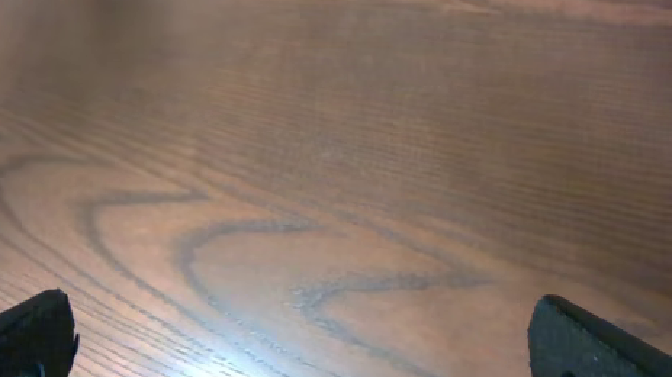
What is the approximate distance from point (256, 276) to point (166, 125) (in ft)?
0.47

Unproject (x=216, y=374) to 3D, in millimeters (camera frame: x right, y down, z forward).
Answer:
(-74, 115, 293)

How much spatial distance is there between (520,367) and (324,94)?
0.676ft

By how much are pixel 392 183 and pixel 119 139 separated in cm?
22.1

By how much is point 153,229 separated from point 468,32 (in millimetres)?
262

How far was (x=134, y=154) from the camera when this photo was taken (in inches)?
14.04

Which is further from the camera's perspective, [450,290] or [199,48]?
[199,48]

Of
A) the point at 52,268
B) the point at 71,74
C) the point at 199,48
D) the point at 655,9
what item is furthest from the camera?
the point at 71,74

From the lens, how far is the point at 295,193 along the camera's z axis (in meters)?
0.32

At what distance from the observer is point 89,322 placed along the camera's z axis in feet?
1.05

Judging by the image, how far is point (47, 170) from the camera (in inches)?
14.62

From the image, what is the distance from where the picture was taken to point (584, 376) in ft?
0.27

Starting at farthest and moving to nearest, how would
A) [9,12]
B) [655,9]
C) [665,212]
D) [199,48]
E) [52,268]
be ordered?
[9,12]
[199,48]
[52,268]
[655,9]
[665,212]

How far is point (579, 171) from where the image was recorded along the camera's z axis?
0.932 feet

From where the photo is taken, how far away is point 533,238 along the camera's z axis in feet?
0.91

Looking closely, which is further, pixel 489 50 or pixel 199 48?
pixel 199 48

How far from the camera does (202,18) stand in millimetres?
384

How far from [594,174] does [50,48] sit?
1.495ft

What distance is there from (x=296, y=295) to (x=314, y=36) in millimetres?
191

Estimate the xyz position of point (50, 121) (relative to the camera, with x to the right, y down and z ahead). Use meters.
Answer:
(-0.250, -0.059, 0.387)

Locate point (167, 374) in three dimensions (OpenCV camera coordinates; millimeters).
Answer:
(-108, 119, 299)

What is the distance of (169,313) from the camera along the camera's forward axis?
0.31 m

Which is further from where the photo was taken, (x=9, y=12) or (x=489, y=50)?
(x=9, y=12)
